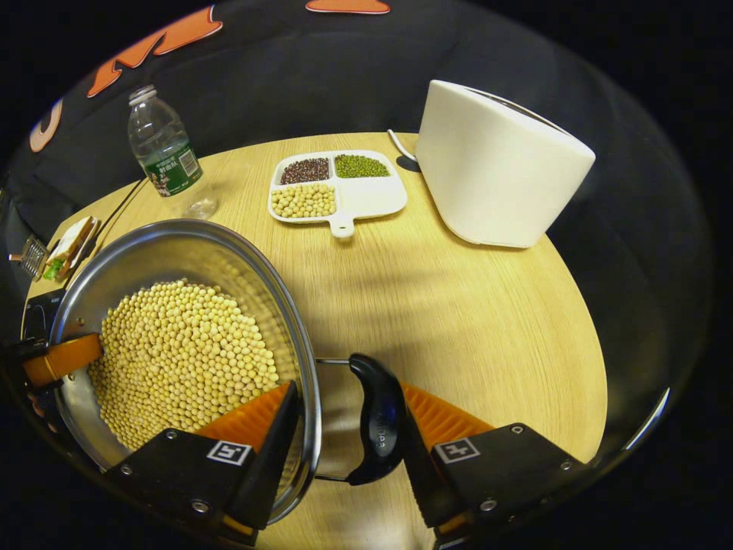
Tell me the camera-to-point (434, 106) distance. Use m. around 0.220 metres
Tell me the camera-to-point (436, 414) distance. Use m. around 0.095 metres
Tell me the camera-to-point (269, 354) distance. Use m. around 0.158 metres
